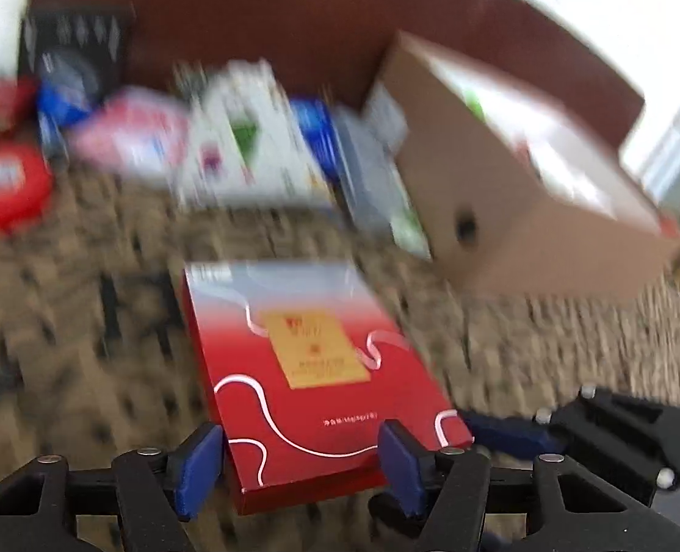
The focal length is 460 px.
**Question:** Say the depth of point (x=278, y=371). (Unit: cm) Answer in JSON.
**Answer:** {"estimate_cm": 16.4}

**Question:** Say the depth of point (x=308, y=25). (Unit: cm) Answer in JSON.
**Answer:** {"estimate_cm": 41.8}

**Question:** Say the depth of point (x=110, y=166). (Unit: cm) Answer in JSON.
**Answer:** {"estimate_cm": 29.5}

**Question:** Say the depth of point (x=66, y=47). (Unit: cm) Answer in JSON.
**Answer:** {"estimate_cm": 31.1}

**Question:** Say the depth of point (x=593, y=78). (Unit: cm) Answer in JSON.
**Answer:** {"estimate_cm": 56.5}

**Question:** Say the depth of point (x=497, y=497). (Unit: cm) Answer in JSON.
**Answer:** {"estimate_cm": 8.9}

